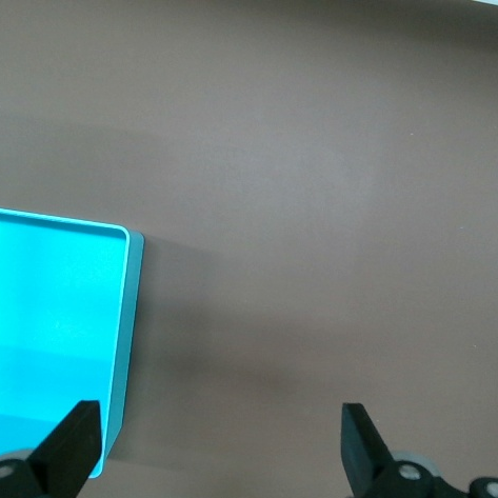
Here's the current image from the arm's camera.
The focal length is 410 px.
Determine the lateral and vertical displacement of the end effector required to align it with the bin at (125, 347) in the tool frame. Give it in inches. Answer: Go 6.4 in to the left and 3.9 in down.
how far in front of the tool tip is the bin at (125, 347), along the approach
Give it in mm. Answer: 399 mm ahead.
